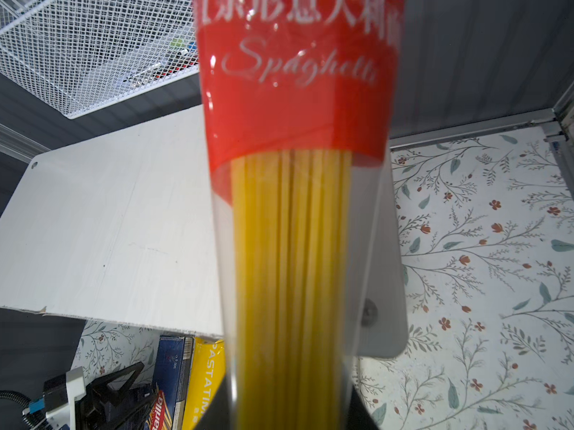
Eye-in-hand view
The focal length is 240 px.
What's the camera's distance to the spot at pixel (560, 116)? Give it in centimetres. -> ~44.0 cm.
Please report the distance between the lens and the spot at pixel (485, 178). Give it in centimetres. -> ~43.7 cm.
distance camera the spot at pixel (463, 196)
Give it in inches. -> ~17.3 in.
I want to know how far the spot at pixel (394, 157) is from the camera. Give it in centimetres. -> ~51.6 cm.
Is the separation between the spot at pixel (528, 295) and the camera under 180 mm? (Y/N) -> N.
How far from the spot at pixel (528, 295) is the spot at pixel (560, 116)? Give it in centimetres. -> ~32.7 cm.
